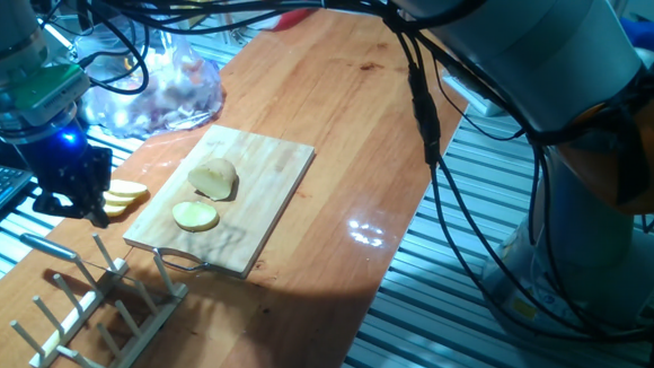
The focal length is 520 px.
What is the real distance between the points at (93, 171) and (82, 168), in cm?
1.5
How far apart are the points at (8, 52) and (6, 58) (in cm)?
0.6
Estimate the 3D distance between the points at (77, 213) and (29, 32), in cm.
23.8
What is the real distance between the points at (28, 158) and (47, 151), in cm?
2.9
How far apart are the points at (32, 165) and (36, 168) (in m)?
0.006
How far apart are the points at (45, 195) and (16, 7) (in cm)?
22.5
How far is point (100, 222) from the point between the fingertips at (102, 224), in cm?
1.8
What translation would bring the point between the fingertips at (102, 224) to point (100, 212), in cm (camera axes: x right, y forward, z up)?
0.5, -1.5, 1.6
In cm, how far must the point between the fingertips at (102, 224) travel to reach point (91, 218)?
2.9
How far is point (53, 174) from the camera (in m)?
0.62
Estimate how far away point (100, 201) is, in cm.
70.1
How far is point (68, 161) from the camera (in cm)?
61.4
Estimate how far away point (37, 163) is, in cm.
60.4
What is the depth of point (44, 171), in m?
0.61
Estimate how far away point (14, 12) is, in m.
0.50
